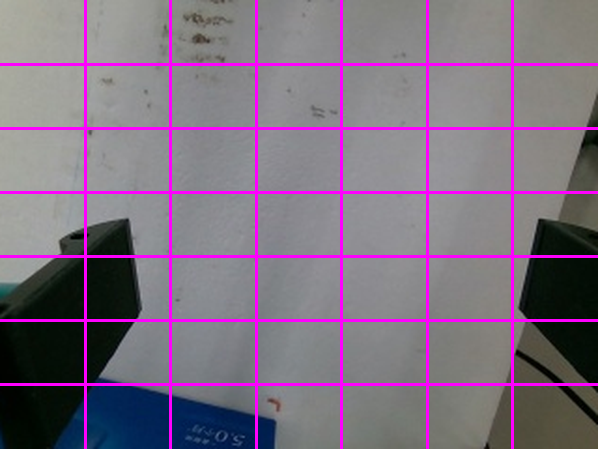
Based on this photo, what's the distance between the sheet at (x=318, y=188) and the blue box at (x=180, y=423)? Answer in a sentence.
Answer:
The distance is about 0.163 meters.
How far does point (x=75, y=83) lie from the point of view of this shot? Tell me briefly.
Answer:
Close to 0.239 meters.
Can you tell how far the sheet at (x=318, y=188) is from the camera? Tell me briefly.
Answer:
Around 0.249 meters.
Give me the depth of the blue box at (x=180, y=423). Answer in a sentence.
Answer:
Its depth is about 0.238 meters.
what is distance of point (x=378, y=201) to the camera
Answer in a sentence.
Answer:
The camera is 0.251 meters from point (x=378, y=201).
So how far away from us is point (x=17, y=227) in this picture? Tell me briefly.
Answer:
Looks like 0.248 meters.
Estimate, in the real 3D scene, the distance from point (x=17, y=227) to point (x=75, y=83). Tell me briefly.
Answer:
Close to 0.096 meters.
